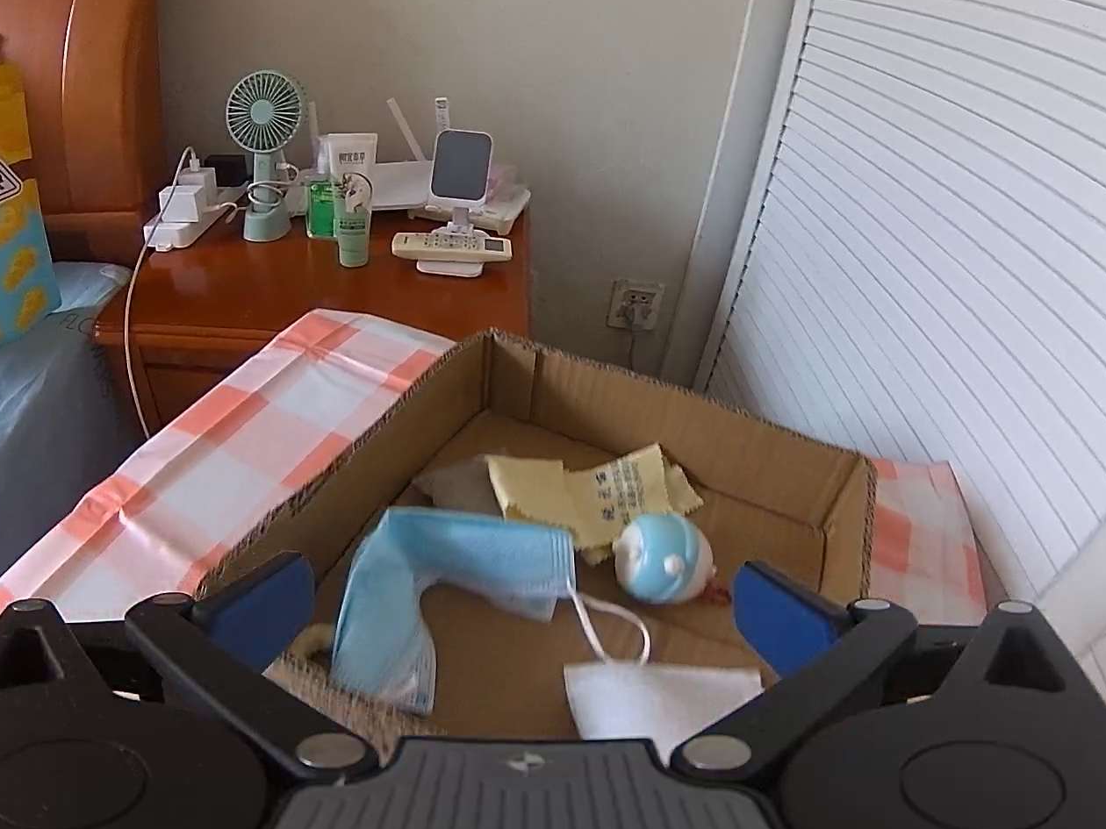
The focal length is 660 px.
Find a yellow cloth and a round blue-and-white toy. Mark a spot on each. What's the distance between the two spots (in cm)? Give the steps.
Yellow cloth: at (592, 494), depth ≈ 37.7 cm
Round blue-and-white toy: at (663, 555), depth ≈ 29.9 cm
Offset across the image ≈ 3.2 cm
Depth offset = 37.7 - 29.9 = 7.8 cm
Distance = √(offset across the image² + depth offset²) = √(3.2² + 7.8²) = 8.4 cm
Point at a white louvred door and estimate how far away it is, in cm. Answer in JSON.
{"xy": [987, 247], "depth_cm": 40.9}
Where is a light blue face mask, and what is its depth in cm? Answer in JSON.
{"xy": [452, 564], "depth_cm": 29.5}
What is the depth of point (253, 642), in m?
0.102
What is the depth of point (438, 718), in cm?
26.1
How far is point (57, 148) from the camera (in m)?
0.647
